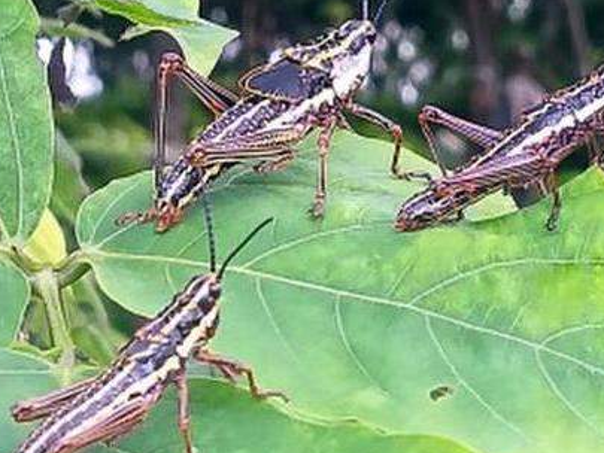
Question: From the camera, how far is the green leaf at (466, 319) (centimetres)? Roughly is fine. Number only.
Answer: 31

